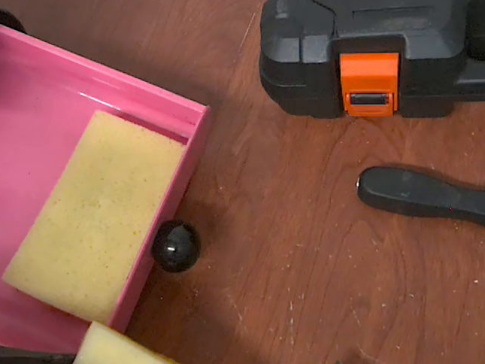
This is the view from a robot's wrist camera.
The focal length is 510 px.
Would cropping away the left half of the photo leave the sponge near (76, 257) in it?

No.

If the image were mistakenly rotated a full 360 degrees, which side of centre would the sponge land on, right or left?

Left.

